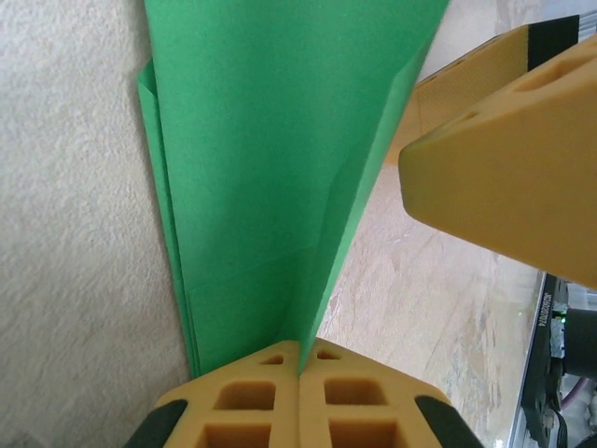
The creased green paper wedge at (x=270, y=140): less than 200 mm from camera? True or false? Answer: true
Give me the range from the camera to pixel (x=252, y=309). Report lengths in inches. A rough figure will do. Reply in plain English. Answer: Measured from the camera, pixel (x=252, y=309) is 4 in away.
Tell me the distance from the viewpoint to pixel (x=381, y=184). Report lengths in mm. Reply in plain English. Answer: Pixel (x=381, y=184) sits 142 mm from the camera.
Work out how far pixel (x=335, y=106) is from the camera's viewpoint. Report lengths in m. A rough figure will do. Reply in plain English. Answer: The camera sees pixel (x=335, y=106) at a depth of 0.10 m.
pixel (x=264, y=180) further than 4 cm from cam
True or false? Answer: true
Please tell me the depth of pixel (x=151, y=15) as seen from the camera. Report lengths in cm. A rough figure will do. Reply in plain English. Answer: Relative to the camera, pixel (x=151, y=15) sits at a depth of 7 cm.
